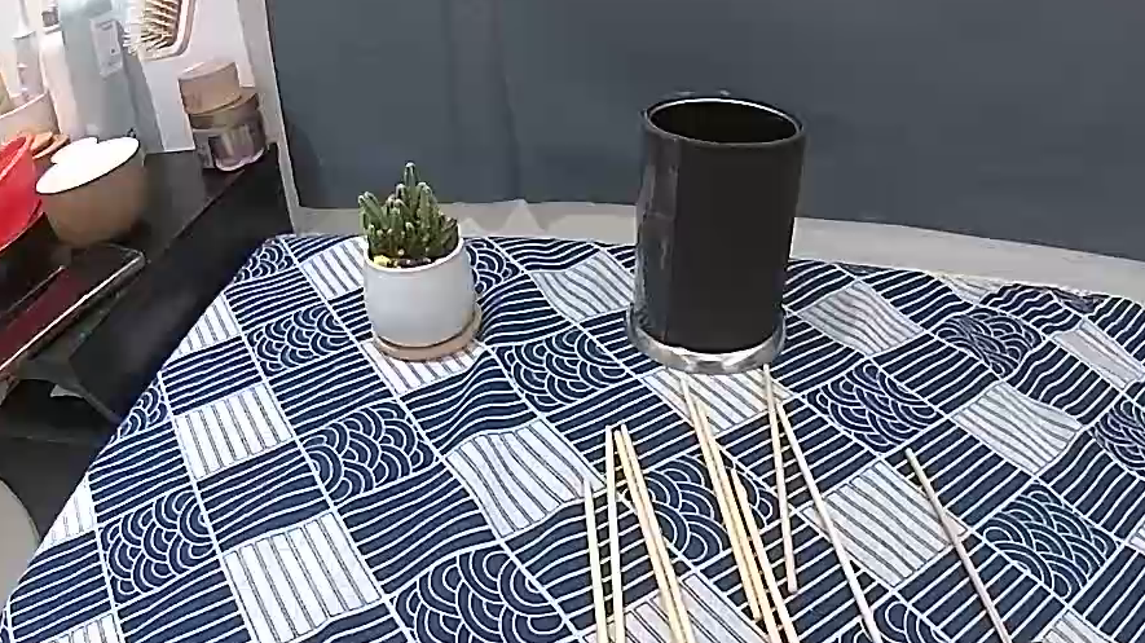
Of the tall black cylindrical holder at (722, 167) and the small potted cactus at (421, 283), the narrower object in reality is the small potted cactus.
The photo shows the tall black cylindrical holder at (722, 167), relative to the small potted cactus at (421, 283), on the right.
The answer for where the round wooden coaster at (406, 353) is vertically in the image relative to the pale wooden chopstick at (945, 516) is up.
